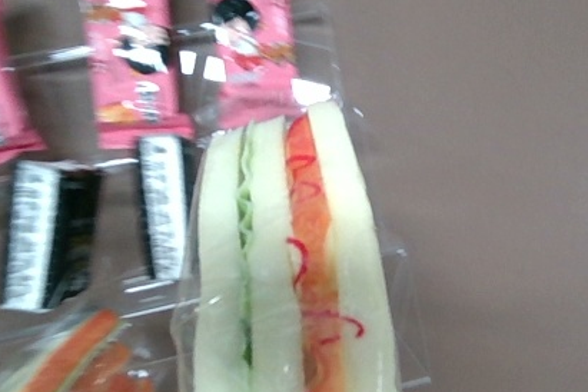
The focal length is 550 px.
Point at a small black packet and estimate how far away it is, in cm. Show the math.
Pixel: (55, 193)
Edges: (43, 309), (59, 164)
Span in pixels = sqrt((59 - 43)^2 + (309 - 164)^2) = 146 px
Actual span ≈ 7.3 cm
Depth = focal length * actual span / span in pixels = 550 * 7.3 / 146 = 27.5 cm
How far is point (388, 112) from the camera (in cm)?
43.3
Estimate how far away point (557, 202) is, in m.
0.459
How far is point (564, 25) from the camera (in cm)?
44.8
